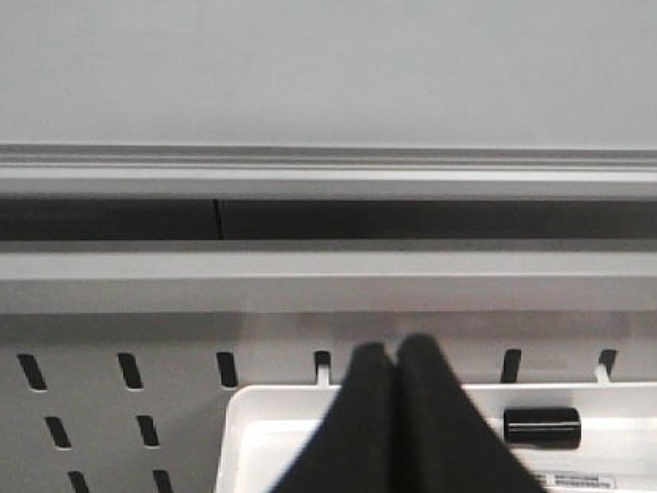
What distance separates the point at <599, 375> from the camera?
0.334 m

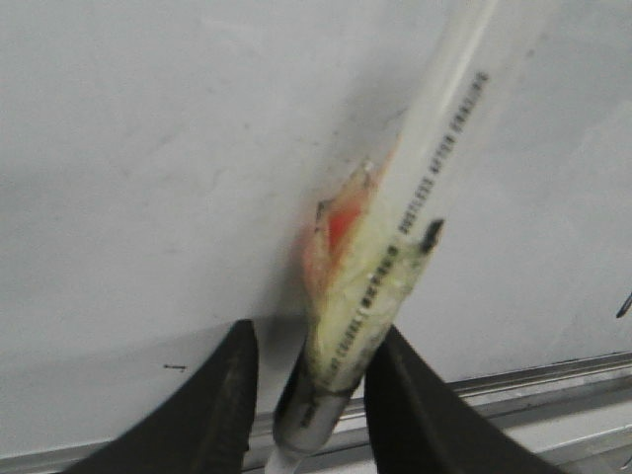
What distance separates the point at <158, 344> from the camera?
0.115 m

